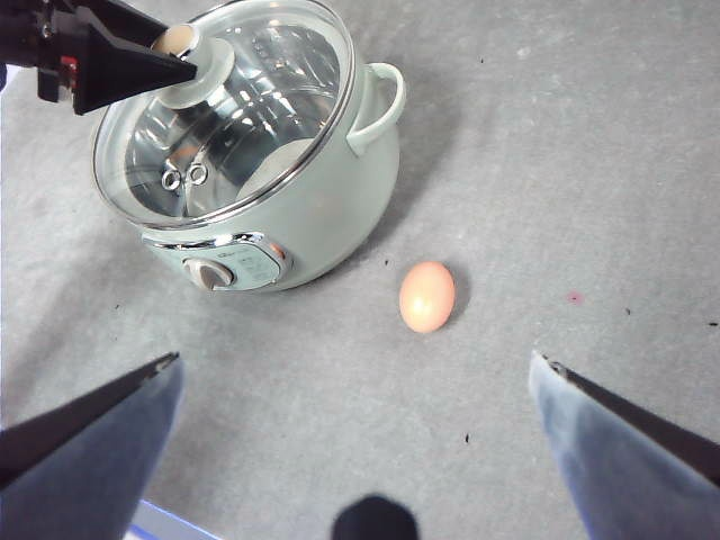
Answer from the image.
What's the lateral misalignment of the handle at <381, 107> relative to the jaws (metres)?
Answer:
0.011 to the right
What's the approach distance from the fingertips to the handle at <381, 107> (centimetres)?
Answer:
29.3
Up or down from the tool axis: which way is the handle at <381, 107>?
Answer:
up
